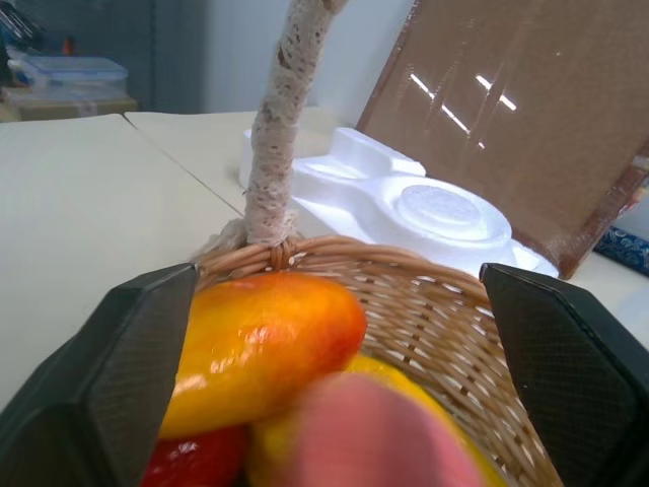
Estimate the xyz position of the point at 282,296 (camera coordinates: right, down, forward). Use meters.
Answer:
(-0.014, 0.022, 0.158)

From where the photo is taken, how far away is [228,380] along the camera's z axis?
0.449 feet

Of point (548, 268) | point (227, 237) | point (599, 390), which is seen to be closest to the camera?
point (599, 390)

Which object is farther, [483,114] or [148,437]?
[483,114]

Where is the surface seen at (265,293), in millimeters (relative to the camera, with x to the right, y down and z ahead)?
(-21, 20, 157)

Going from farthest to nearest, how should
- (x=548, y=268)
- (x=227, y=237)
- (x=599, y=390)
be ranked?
(x=548, y=268) → (x=227, y=237) → (x=599, y=390)

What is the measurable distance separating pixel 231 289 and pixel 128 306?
0.295 ft

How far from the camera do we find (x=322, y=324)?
0.158 m

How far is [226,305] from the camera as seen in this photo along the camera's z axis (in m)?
0.150

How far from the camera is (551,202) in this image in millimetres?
448

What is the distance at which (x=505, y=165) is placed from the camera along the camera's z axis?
49.1 cm

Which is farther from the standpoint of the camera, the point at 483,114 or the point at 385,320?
the point at 483,114

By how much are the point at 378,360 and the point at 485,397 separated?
5.5 cm

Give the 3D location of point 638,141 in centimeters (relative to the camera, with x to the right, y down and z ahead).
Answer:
(31.7, -9.9, 39.2)

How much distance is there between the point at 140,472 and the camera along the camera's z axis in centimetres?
7.0

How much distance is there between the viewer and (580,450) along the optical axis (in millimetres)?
65

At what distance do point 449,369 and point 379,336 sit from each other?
4.0cm

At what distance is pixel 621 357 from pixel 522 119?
492 mm

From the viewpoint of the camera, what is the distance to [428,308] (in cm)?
21.0

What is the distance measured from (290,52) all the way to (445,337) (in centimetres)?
15.6

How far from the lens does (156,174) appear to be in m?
0.440

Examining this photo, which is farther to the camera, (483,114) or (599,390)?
(483,114)

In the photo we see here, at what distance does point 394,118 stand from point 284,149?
1.643 ft
